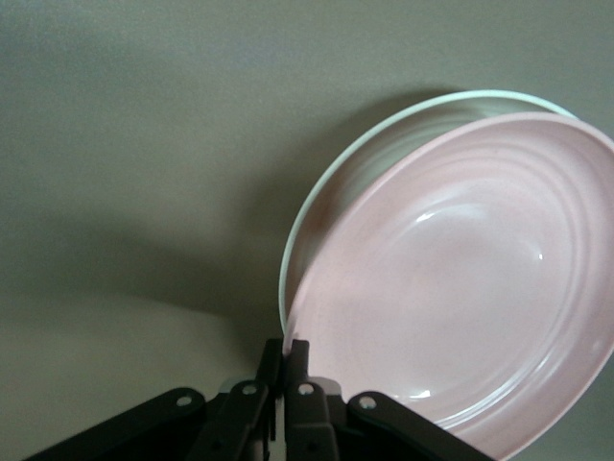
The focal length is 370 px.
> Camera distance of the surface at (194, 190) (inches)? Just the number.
7.2
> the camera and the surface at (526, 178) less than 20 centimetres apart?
Yes
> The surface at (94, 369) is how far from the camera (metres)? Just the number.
0.204
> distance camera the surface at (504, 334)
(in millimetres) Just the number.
184
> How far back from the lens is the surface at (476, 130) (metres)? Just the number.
0.129
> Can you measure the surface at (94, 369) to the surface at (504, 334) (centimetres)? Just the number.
21.8
